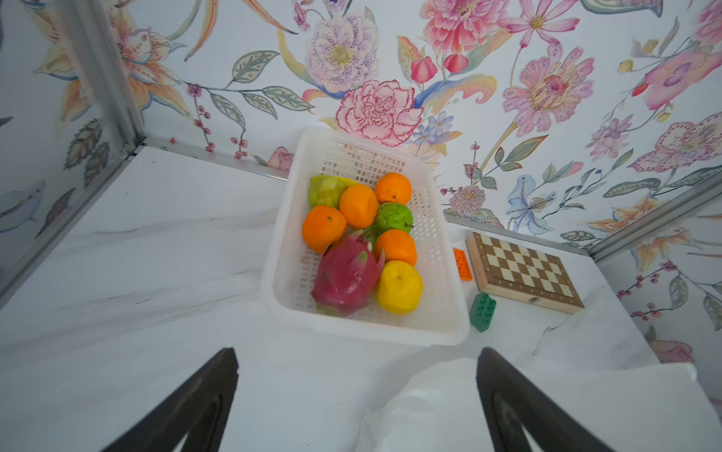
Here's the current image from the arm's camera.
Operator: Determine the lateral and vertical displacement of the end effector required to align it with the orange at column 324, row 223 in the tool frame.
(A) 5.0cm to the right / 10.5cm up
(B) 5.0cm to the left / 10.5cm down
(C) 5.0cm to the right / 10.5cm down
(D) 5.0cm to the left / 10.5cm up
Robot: B
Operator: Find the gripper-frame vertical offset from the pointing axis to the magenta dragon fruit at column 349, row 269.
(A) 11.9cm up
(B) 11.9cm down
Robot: B
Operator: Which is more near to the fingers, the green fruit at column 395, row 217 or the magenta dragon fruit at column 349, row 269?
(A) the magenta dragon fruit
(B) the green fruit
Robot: A
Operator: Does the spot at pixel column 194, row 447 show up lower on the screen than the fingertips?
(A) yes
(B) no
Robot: A
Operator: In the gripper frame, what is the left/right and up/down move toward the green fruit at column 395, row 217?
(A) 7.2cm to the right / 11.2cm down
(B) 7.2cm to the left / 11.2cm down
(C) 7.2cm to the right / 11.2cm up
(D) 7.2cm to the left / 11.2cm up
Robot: A
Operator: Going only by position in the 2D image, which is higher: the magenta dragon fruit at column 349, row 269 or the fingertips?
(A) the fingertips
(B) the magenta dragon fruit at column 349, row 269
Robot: B
